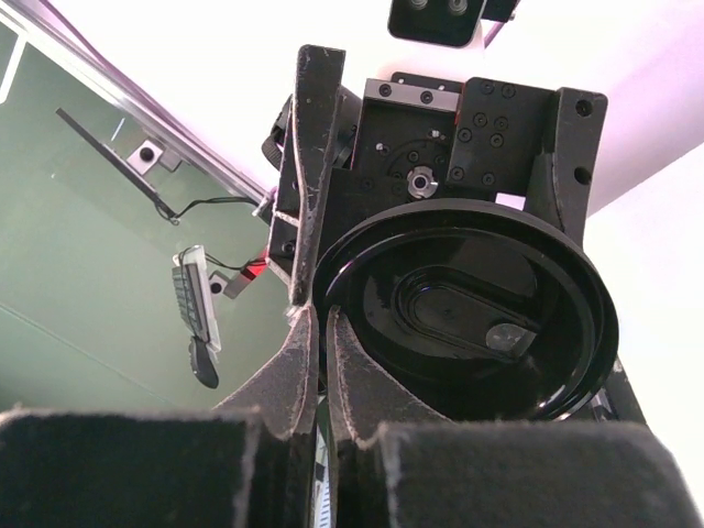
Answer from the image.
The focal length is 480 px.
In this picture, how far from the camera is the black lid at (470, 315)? Maybe 15.2cm.
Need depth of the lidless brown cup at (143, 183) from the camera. No lidless brown cup in view, so I can't say.
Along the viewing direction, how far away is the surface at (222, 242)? The depth is 94.0cm.
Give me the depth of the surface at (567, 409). About 14.8cm from the camera.
